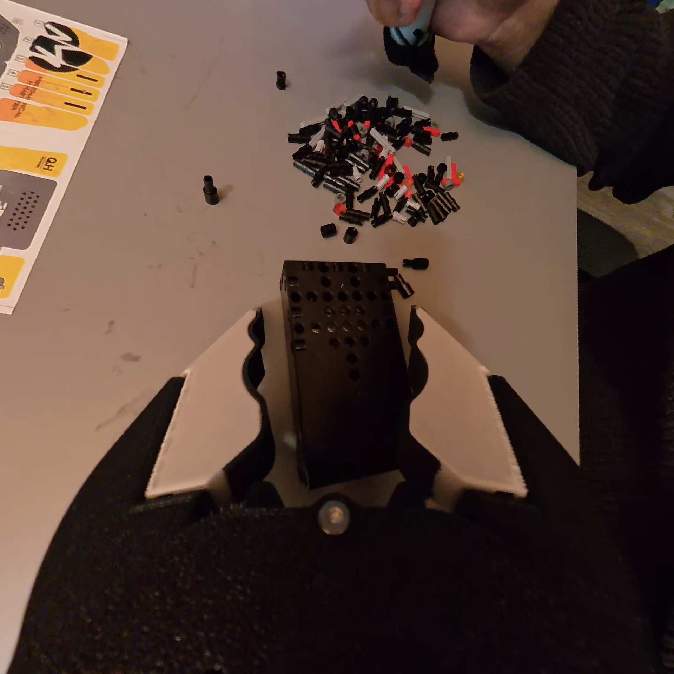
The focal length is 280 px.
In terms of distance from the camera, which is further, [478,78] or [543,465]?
[478,78]

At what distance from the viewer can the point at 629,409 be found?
0.179 metres

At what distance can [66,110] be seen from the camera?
0.526 feet

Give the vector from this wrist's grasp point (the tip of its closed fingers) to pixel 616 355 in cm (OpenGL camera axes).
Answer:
(19.7, -2.8, -4.7)

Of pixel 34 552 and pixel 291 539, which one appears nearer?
pixel 291 539

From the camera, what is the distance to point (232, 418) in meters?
0.076

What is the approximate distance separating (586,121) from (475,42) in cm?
12.3

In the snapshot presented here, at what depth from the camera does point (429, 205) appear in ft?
0.679

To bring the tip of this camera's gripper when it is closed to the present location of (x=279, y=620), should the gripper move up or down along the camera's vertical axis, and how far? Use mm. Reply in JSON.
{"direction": "down", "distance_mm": 55}

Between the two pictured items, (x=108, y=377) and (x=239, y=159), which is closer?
(x=108, y=377)

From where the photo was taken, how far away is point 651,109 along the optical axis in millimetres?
235

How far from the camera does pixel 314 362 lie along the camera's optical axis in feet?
0.427

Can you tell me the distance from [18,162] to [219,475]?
0.660 feet

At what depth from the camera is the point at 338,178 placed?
0.192 m

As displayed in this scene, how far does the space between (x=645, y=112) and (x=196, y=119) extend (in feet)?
1.171

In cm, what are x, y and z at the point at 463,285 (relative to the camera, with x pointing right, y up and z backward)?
(8.9, 3.6, -19.9)

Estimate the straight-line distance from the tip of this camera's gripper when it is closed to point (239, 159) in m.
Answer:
0.121

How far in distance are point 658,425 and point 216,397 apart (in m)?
0.237

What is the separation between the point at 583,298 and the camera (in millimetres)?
246

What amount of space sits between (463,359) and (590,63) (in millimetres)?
300

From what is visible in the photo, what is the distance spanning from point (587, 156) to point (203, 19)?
0.346m

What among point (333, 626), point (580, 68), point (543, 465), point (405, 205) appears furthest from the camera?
point (580, 68)

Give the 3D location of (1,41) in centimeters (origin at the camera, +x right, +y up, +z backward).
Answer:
(-19.2, 16.9, -16.1)

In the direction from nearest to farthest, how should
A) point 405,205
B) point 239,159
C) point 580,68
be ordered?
1. point 239,159
2. point 405,205
3. point 580,68

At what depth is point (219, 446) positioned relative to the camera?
2.69 inches

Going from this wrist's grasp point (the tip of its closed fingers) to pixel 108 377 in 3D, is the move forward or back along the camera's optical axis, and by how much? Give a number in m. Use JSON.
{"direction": "back", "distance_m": 0.023}

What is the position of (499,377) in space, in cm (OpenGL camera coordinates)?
(5.2, -1.3, -9.1)
